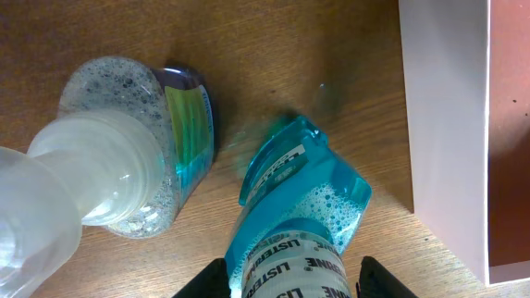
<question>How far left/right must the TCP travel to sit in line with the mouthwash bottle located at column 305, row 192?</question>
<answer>Laterally, the mouthwash bottle located at column 305, row 192 lies away from the gripper tips by 4 mm to the right.</answer>
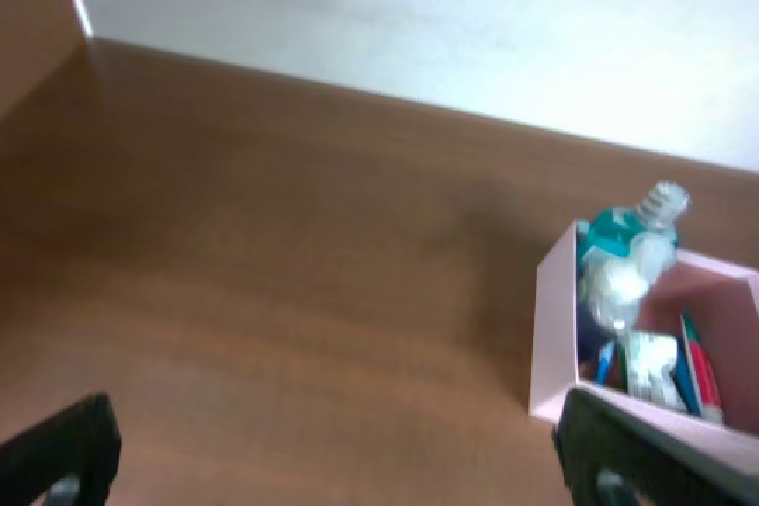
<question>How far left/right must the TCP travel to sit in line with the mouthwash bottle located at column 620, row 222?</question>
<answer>Laterally, the mouthwash bottle located at column 620, row 222 lies away from the gripper tips by 267 mm to the right.</answer>
